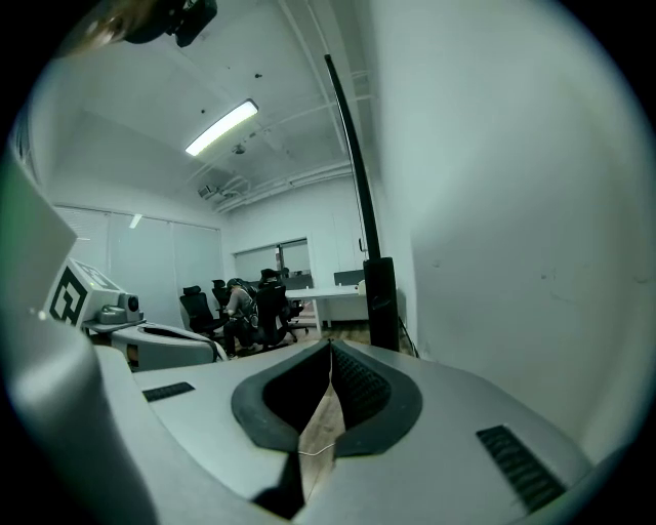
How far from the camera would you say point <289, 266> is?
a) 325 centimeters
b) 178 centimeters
a
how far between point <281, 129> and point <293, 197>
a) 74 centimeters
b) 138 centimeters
b
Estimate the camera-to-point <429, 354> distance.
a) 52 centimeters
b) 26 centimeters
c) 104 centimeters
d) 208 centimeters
c
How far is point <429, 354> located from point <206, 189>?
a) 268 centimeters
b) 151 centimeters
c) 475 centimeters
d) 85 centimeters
c
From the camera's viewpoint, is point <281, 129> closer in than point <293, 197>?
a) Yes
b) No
a
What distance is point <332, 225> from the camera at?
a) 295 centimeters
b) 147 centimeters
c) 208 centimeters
a
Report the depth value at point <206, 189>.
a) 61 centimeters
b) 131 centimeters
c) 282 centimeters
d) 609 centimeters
c
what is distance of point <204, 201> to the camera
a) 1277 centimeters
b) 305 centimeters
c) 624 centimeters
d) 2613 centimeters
b
